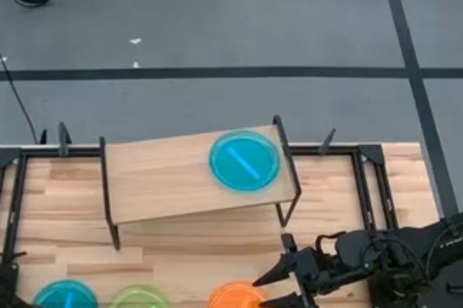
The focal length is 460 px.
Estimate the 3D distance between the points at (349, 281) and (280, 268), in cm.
11.9
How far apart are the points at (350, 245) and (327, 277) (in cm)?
6.2
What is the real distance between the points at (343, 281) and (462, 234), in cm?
20.0
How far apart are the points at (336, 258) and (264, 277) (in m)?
0.130
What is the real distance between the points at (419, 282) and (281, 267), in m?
0.307
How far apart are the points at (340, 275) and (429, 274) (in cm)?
23.2
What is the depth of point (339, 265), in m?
0.783
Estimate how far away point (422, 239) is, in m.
0.759
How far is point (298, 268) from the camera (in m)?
0.752
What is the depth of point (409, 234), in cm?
76.9
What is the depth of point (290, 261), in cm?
82.2
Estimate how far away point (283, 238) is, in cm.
83.7
